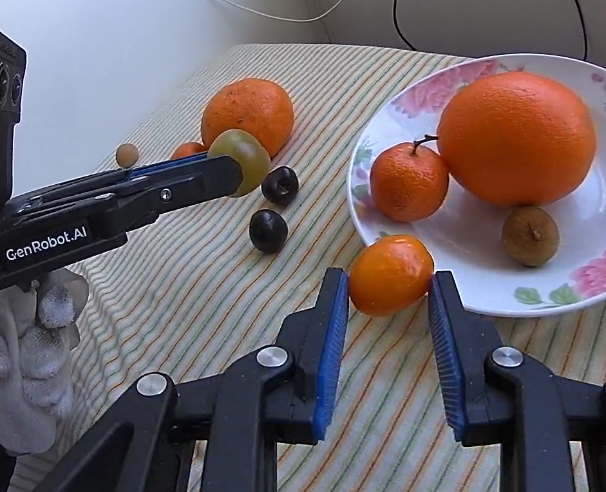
### Let me know the depth of the surface at <525, 399>.
a) 0.165 m b) 0.101 m c) 0.062 m
c

### Give me the difference in range between the surface at <174, 0> and the surface at <585, 38>, the first being farther.
a) 0.051 m b) 0.091 m
b

### Can you tell how far the surface at <96, 12> is from the camera?
a) 0.221 m b) 0.357 m
b

### Please tell me the depth of the surface at <269, 405> as seen from the camera.
a) 0.133 m b) 0.074 m c) 0.041 m
b

### How far is the surface at <320, 20> from where the picture was taken?
a) 0.585 m b) 0.282 m
a

### What's the depth to the surface at <339, 423>?
a) 0.157 m b) 0.093 m
a

### The surface at <320, 20> to the surface at <174, 0>, how far?
a) 0.269 m b) 0.482 m
a

